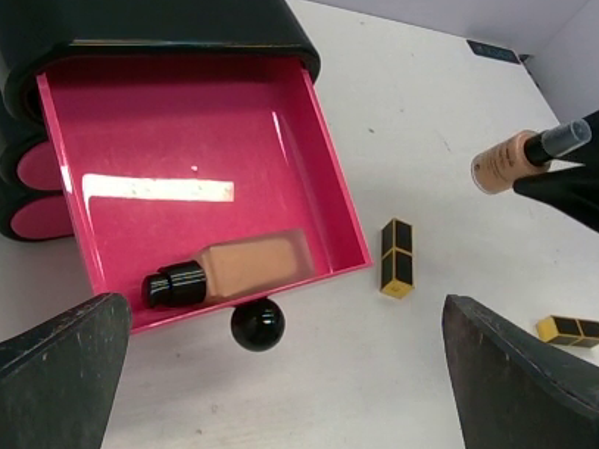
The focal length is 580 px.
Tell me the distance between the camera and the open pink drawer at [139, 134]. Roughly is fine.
337 mm

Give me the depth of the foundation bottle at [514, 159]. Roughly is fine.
440 mm

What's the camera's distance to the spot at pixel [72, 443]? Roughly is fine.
117 mm

